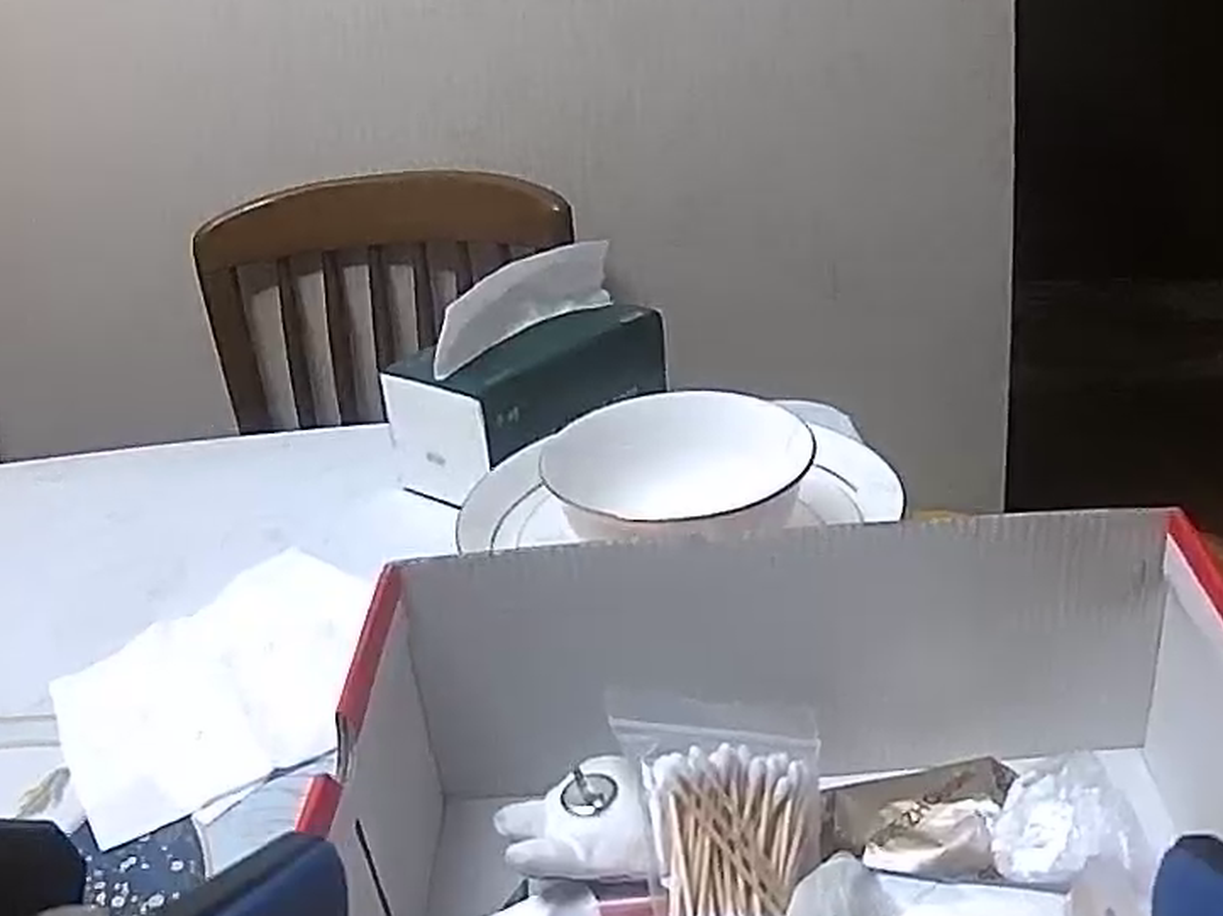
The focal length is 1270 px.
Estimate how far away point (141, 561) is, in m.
0.656
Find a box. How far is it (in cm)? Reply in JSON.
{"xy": [1051, 629], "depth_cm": 45.1}
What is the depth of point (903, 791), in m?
0.406
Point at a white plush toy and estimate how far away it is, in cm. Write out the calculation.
Location: (590, 828)
Endpoints: (501, 834), (646, 814)
Size in the image = sqrt((646 - 501)^2 + (834 - 814)^2) = 146 px
Actual size: about 4.7 cm
Depth = focal length * actual size / size in the image = 1270 * 4.7 / 146 = 40.9 cm
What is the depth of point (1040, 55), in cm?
281.3
